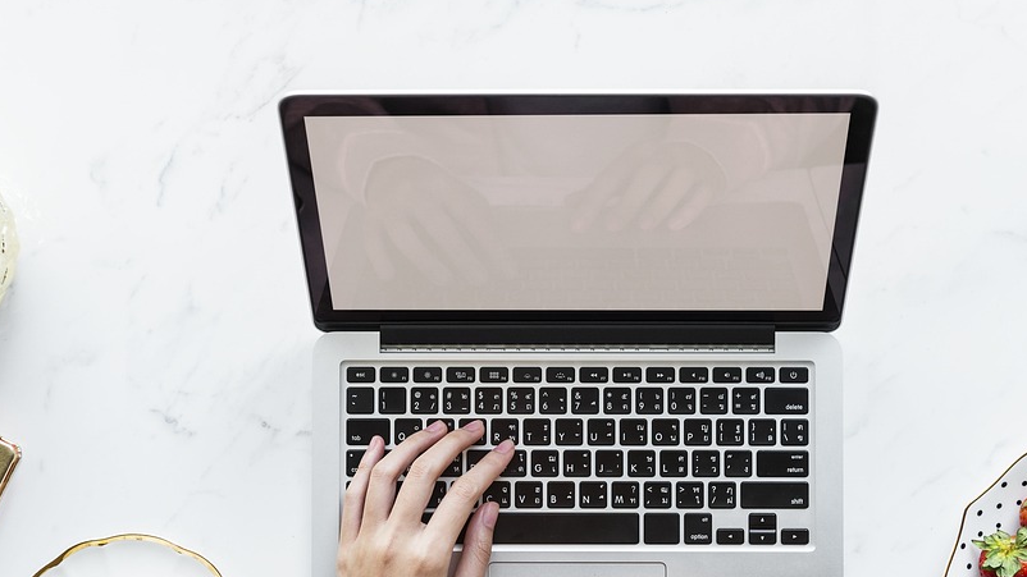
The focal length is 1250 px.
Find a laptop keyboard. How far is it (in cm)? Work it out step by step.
Pixel: (612, 445)
Opposite edges: (346, 412), (808, 471)
Apparent span = √((808 − 346)² + (471 − 412)²) = 466 px
Actual span ≈ 27.2 cm
Distance from the camera = focal length × actual span / apparent span = 1250 × 27.2 / 466 = 73.0 cm
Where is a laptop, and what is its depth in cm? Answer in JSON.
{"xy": [596, 353], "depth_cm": 73.1}
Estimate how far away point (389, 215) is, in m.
0.667
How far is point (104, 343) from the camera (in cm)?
76.2
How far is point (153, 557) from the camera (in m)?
0.738
